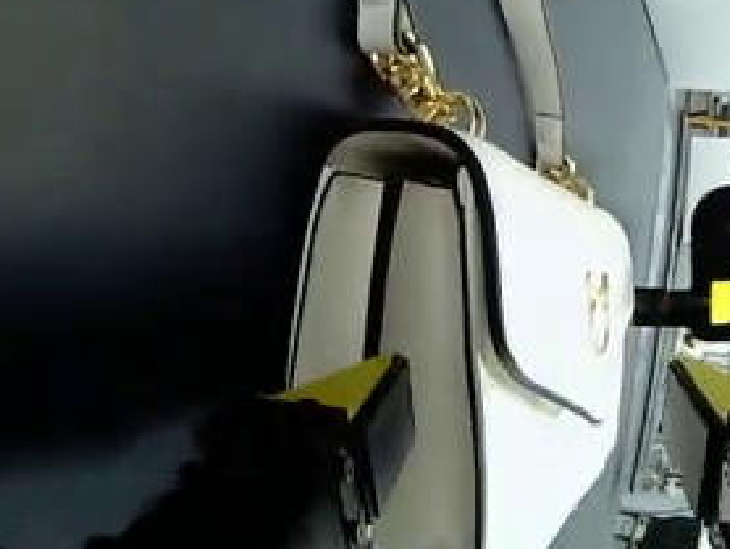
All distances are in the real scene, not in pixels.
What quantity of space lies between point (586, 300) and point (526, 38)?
0.420 feet

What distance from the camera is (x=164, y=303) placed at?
119 mm

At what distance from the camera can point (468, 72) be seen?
0.21 metres

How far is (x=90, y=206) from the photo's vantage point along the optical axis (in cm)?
10.0

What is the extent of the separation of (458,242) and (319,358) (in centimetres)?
4.6

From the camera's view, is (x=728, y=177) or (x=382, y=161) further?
(x=728, y=177)

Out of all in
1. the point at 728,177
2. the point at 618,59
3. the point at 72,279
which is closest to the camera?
the point at 72,279

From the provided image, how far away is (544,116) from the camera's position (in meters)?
0.27

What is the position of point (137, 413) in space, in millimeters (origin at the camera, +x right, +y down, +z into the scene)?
(-52, 32, 115)

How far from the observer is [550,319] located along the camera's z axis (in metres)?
0.15

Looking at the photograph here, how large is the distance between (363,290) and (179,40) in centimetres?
7.1

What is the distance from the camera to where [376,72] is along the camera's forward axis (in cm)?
16.3

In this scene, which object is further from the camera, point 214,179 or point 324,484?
point 214,179

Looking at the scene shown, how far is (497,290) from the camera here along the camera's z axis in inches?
4.78

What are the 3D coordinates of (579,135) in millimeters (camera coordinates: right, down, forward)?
(146, -95, 353)

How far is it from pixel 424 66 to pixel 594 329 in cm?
11.7

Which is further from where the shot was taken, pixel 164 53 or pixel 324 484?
pixel 164 53

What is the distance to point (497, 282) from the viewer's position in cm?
12.1

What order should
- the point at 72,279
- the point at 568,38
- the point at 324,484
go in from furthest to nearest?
the point at 568,38 > the point at 72,279 > the point at 324,484

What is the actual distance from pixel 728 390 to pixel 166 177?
12.0 cm

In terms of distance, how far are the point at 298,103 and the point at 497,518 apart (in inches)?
4.57

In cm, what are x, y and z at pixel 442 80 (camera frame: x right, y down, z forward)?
(2.7, -7.2, 19.6)

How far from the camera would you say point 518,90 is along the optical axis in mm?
258
